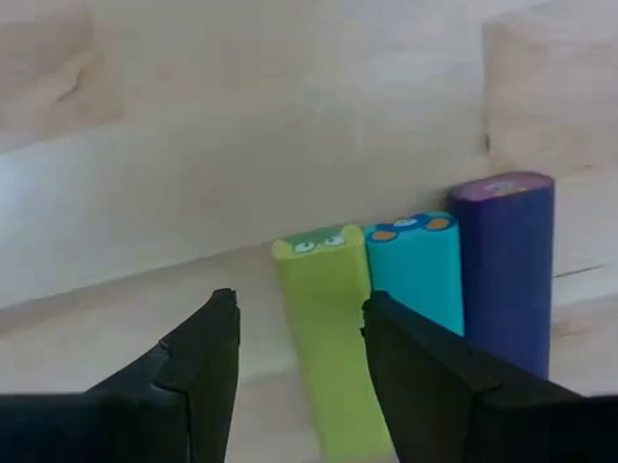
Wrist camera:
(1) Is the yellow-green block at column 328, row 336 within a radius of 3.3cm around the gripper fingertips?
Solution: Yes.
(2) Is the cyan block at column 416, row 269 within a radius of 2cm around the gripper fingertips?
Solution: No.
